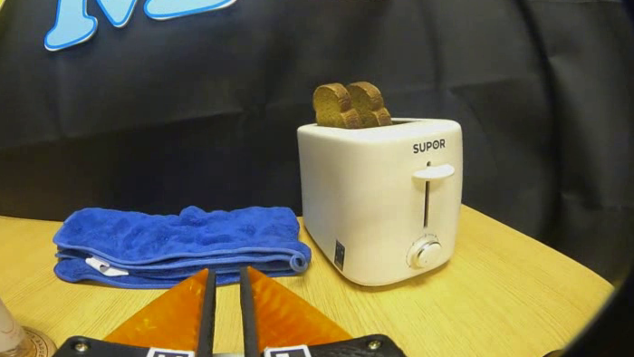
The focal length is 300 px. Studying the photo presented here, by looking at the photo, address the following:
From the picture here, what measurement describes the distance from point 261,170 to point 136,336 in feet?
1.20

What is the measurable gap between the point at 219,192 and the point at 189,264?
7.00 inches

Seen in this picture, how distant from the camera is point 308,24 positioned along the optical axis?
0.40 m

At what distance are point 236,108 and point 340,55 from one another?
192mm

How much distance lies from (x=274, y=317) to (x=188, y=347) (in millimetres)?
37

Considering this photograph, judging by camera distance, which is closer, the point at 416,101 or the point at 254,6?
the point at 254,6

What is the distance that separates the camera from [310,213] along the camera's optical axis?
38.1cm

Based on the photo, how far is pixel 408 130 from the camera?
0.23m

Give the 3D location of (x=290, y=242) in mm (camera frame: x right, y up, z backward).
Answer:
(-26, -78, -305)

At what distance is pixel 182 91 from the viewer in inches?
14.20

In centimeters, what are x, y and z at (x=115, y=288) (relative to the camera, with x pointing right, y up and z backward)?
(-19.6, -14.2, -23.0)

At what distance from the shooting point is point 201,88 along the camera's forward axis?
0.37 m

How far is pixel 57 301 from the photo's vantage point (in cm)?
17.9

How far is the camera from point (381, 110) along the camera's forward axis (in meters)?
0.30

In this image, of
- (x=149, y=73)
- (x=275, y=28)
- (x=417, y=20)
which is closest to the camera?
(x=149, y=73)

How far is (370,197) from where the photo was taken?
231 millimetres

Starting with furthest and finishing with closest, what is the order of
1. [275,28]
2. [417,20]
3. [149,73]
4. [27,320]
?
[417,20], [275,28], [149,73], [27,320]

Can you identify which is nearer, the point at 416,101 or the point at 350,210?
the point at 350,210

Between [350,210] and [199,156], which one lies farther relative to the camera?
[199,156]

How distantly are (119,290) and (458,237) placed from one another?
0.40m

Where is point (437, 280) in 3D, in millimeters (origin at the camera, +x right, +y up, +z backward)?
(129, -115, -259)

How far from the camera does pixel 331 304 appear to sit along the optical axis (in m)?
0.24

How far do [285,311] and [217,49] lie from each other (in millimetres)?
392
